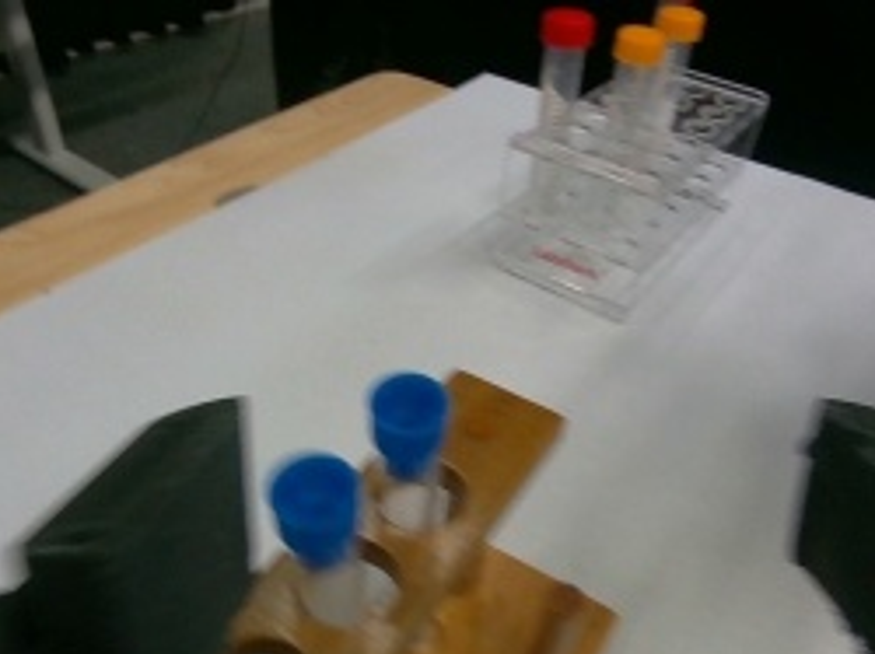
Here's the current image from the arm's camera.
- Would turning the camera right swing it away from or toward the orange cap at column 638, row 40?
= toward
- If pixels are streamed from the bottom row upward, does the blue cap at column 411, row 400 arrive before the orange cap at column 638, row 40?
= yes
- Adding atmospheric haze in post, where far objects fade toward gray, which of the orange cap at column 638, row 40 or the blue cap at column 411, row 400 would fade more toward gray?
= the orange cap
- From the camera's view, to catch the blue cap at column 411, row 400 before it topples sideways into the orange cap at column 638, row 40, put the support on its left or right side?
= right
